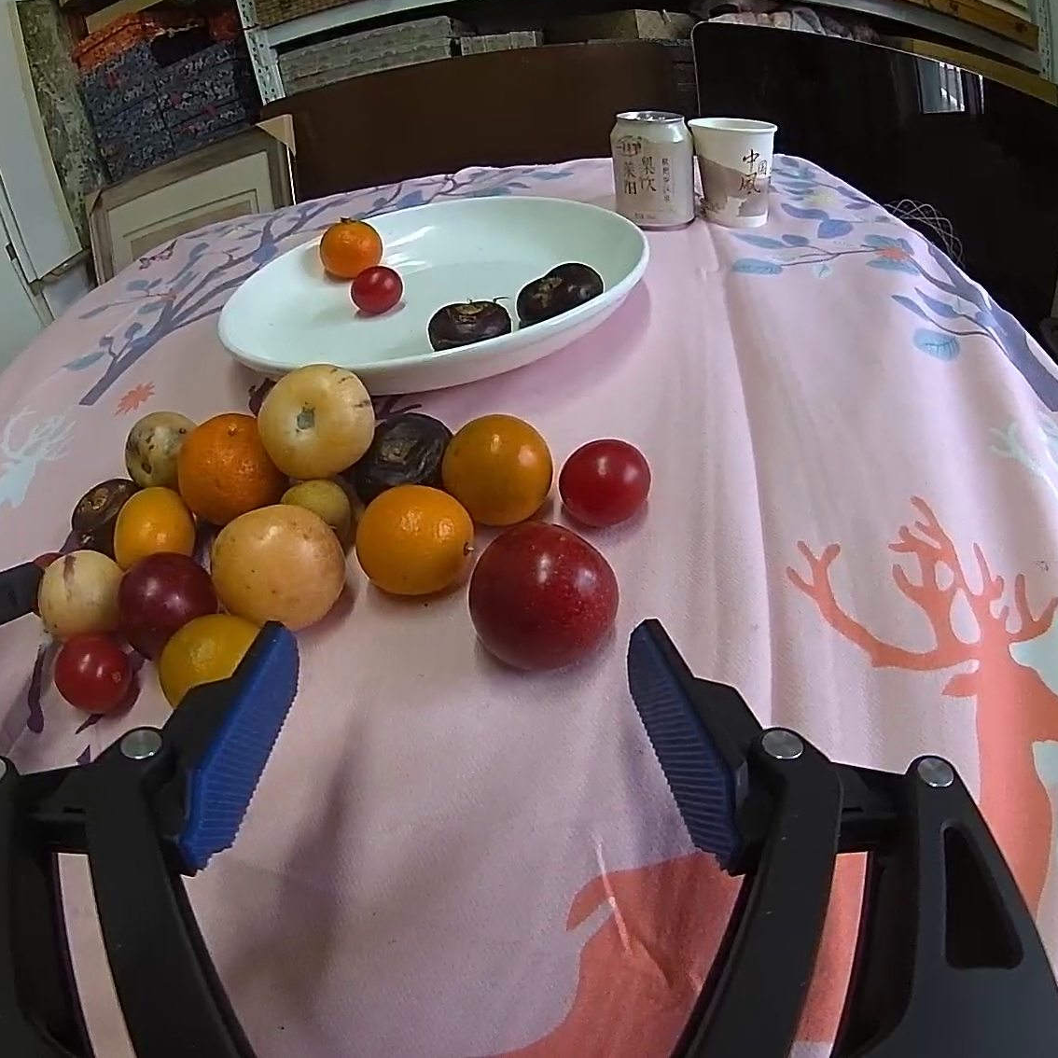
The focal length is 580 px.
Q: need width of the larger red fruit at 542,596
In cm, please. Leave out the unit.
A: 4.0
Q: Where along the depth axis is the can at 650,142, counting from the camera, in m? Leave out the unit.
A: 0.356
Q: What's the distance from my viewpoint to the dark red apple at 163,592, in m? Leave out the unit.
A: 0.165
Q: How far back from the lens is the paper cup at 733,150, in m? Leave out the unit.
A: 0.344
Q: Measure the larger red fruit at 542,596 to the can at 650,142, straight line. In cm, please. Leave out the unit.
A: 37.0
